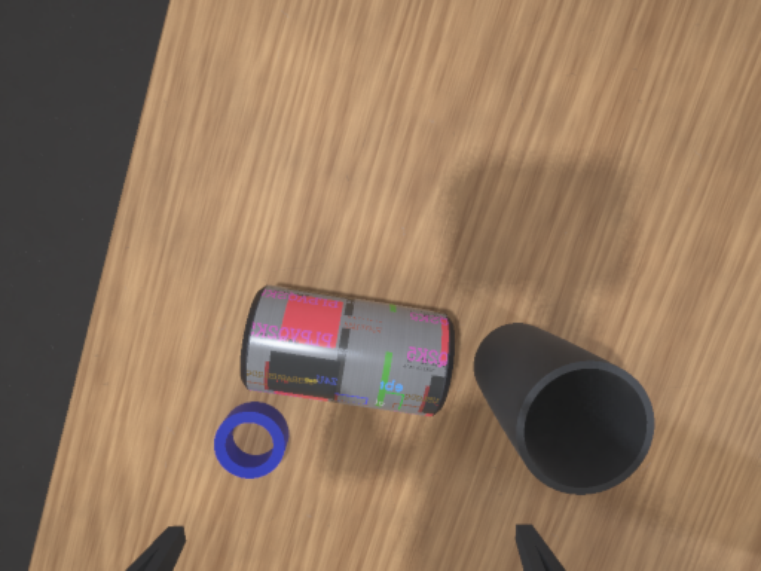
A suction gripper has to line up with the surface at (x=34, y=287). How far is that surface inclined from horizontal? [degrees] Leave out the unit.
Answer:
0
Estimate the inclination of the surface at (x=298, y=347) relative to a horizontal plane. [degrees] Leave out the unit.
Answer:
10
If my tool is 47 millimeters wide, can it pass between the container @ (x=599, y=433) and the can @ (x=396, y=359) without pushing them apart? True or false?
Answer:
False
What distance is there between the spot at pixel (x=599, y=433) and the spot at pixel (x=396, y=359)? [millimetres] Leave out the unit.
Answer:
122
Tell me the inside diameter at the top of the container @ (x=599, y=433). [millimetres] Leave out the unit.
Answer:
61
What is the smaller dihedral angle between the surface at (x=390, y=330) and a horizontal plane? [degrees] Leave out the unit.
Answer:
41
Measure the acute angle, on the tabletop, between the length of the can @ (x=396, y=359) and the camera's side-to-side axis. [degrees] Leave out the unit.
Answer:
9
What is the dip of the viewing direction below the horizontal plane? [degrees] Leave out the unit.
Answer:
83
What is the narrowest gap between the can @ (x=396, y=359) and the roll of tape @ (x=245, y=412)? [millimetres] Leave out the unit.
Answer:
24
